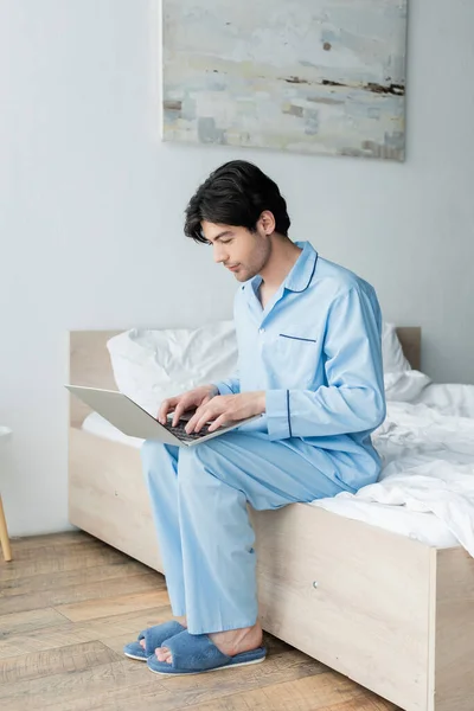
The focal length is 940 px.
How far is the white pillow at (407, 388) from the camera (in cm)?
315.4
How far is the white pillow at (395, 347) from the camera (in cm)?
338.5
